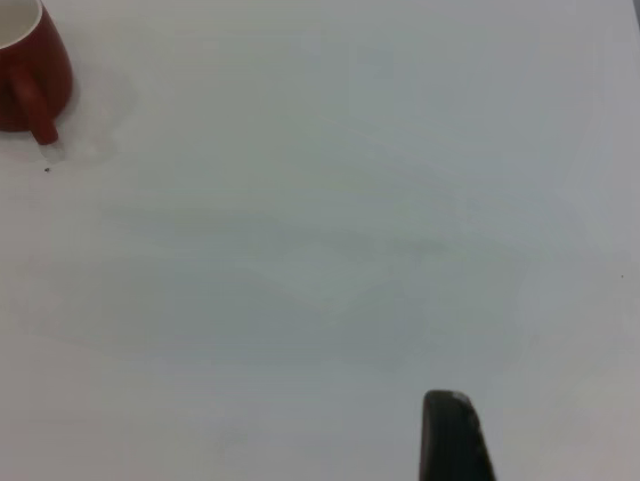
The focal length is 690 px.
How much depth separates the red cup at (0, 67) from the spot at pixel (102, 47)? Report lengths in mm. Use a full sentence.
Answer: Taking the red cup at (0, 67) as the reference, the spot at pixel (102, 47) is farther away by 120 mm.
does the spot at pixel (50, 61) sit further than 900 mm away from the lens
Write 1 for yes and 0 for no.
Answer: 0
Distance from camera: which is greater, the spot at pixel (434, 34) or the spot at pixel (98, 353)? Use a full sentence.
Answer: Checking the spot at pixel (434, 34) against the spot at pixel (98, 353), the farther from the camera turns out to be the spot at pixel (434, 34).
How far away from the viewer does the spot at pixel (53, 11) sit? Report lengths in mm. Use a full sentence.
Answer: Looking through the camera, the spot at pixel (53, 11) is about 646 mm away.
What distance is the spot at pixel (544, 157) from the camera at? Report lengths in mm. Use a full sentence.
Answer: Seen from the camera, the spot at pixel (544, 157) lies at a depth of 591 mm.
Along the viewing direction, how far away is the spot at pixel (126, 142)? Report lengths in mm. Use a full sentence.
Answer: The depth at the spot at pixel (126, 142) is 576 mm.
